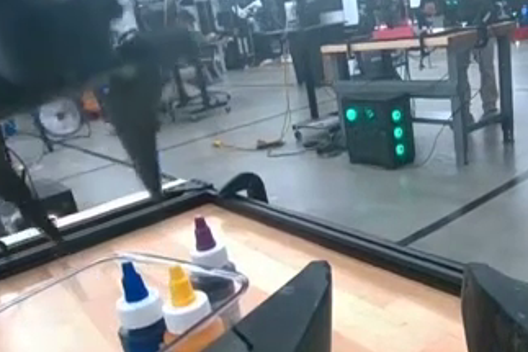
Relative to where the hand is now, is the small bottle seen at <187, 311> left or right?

Left.

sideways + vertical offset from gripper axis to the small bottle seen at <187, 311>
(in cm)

Left: 10.4 cm; down: 11.4 cm.

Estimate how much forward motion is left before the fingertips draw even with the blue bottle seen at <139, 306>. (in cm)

18.1 cm.

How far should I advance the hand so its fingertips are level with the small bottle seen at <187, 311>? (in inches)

6.9 in.

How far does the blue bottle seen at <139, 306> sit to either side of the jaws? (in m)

Left: 0.135 m.

